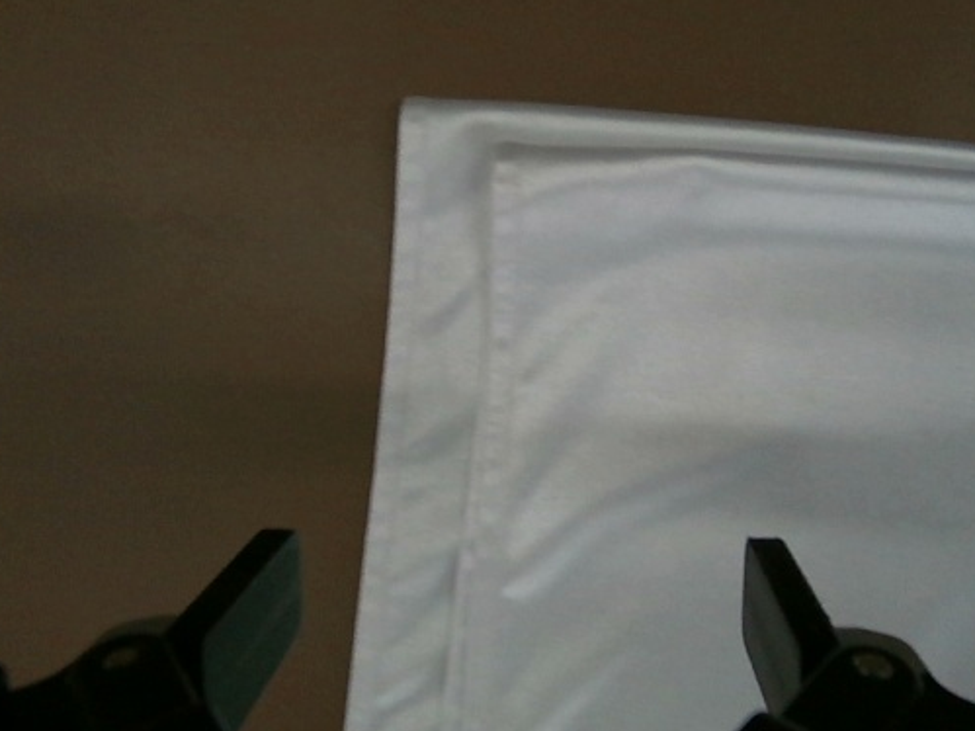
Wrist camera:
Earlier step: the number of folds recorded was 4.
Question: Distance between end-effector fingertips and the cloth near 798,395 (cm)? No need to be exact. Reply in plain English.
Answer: I estimate 18 centimetres.

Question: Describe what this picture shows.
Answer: A folded white cloth lies on a brown surface, with the two dark jaws of a gripper at the bottom of the view.

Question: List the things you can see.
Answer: White cloth, brown surface, two gripper jaws

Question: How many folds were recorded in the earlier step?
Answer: 4 folds

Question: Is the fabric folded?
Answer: Yes, it is folded.

